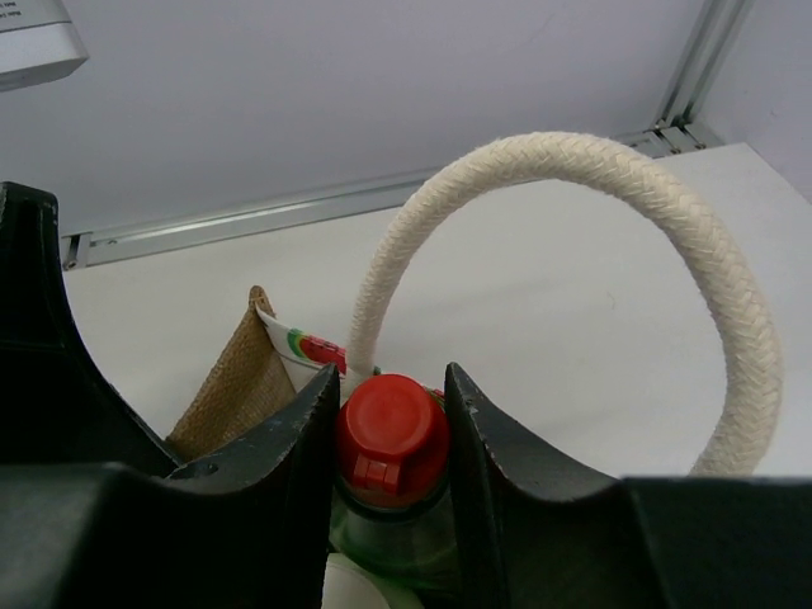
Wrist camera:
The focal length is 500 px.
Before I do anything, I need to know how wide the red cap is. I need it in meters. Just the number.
0.027
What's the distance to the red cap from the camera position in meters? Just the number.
0.115
